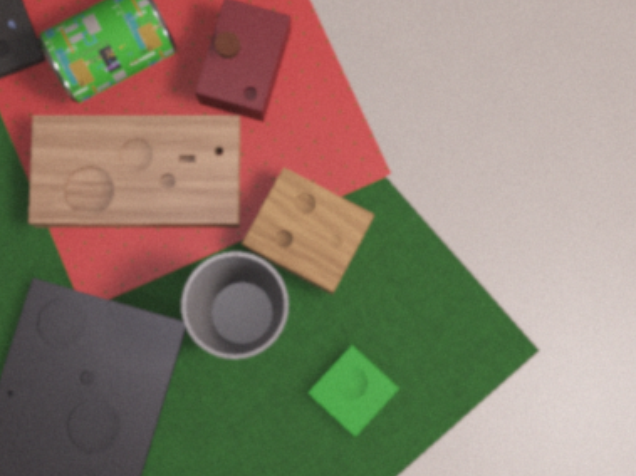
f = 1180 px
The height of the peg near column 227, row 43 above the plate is 12 millimeters.
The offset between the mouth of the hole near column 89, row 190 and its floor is 8 millimeters.
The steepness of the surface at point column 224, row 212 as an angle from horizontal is 0 deg.
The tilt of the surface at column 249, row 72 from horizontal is 0 deg.
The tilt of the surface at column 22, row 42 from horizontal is 0 deg.
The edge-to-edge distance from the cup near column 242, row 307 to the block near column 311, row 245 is 19 millimeters.
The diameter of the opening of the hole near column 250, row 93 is 13 millimeters.
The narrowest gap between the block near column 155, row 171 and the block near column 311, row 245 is 13 millimeters.
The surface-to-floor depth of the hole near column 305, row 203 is 8 millimeters.
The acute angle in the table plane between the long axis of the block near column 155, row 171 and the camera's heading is 85 deg.
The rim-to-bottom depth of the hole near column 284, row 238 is 11 millimeters.
